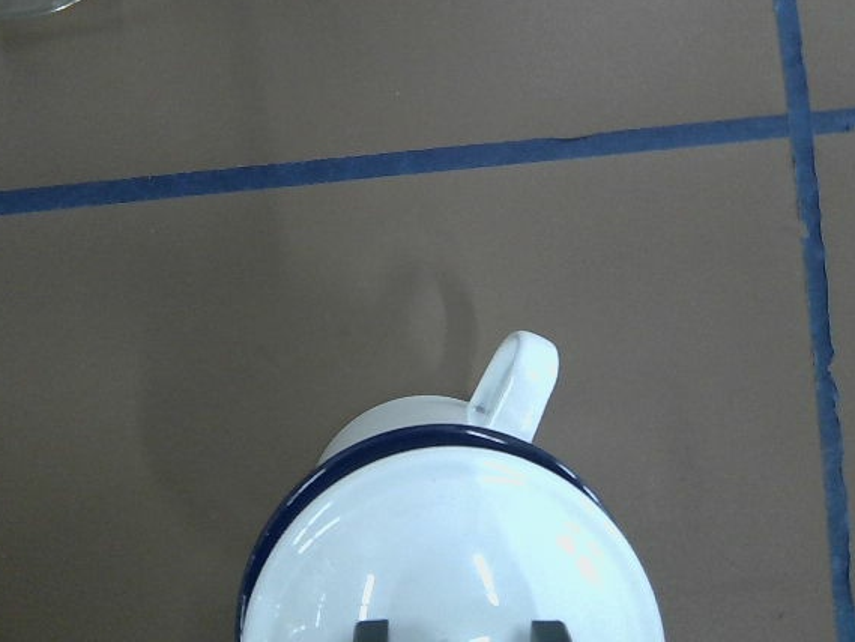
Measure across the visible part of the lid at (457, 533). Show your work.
True size ≈ 9.4 cm
Endpoints: (263, 533), (621, 533)
Size in pixels = 621 - 263 = 358 px
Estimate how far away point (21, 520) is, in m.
0.284
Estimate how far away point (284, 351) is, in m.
0.285
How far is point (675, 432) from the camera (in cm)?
28.7
